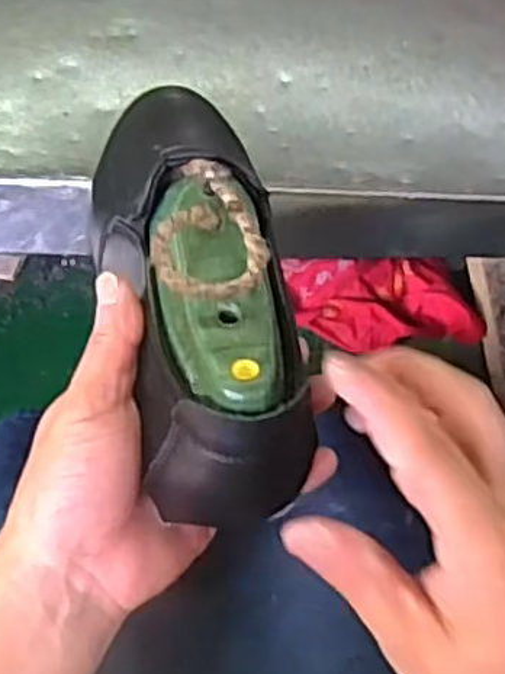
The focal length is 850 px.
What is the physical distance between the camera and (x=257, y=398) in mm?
303

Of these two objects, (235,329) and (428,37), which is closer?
(235,329)

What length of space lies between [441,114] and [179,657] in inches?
15.10

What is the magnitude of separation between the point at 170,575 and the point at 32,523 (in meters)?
0.062

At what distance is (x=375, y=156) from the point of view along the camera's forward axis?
517 millimetres

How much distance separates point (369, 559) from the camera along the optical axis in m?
0.304

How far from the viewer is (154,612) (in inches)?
22.36

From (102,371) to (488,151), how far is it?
299mm

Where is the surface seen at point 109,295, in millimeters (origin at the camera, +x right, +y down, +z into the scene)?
(-61, -18, 355)

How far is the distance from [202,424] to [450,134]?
0.299 metres

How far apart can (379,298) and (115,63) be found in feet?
2.475

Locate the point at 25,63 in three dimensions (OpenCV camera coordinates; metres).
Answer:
(-0.146, -0.176, 0.524)

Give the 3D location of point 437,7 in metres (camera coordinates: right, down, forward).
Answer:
(0.124, -0.222, 0.576)

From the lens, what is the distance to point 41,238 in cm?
50.0

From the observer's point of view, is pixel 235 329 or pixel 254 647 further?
pixel 254 647

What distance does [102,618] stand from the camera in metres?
0.340

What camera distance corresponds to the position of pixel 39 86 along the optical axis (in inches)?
20.39

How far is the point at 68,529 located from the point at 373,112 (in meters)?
0.331

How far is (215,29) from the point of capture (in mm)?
552

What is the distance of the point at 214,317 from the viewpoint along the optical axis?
32.2 centimetres
